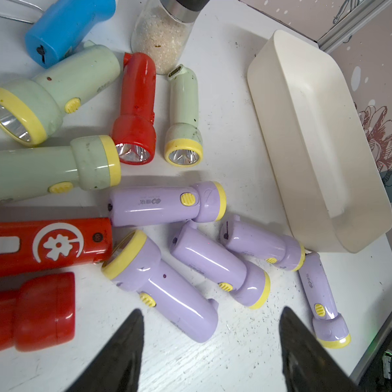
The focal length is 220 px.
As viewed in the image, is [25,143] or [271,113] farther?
[271,113]

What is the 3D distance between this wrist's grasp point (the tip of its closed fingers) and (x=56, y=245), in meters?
0.13

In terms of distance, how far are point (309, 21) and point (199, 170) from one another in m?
0.63

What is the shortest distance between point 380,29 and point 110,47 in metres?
0.74

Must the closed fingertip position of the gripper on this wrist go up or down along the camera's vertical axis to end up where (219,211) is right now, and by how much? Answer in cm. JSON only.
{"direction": "up", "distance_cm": 3.2}

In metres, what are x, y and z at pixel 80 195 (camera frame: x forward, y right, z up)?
(0.218, -0.109, 0.001)

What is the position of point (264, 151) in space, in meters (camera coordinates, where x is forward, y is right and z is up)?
(0.381, 0.123, 0.074)

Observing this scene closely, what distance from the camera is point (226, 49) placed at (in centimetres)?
39.7

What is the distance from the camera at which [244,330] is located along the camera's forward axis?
0.893 ft

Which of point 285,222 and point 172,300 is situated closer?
point 172,300

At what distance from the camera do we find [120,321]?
0.21 m

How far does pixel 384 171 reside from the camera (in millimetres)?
609

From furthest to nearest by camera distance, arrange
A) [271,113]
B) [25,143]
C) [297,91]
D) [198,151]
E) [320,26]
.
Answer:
[320,26] > [297,91] > [271,113] > [198,151] > [25,143]

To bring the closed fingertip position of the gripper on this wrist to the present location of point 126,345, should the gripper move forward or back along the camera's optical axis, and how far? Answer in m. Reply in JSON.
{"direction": "back", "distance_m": 0.017}

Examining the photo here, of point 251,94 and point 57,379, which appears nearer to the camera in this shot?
point 57,379

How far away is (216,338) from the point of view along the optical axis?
0.825 ft

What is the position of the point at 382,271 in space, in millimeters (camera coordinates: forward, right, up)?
(502, 448, -169)

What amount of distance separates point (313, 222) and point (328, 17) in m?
0.65

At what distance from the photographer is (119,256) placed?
181mm

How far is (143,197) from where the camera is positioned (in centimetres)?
20.8

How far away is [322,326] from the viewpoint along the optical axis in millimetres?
312

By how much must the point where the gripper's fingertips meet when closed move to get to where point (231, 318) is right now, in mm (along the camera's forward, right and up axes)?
(171, 37, -90)

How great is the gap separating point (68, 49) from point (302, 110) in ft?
1.51

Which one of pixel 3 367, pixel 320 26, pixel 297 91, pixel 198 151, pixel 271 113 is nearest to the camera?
pixel 3 367

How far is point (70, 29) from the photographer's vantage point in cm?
21.7

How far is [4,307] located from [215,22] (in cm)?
47.3

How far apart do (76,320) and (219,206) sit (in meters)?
0.16
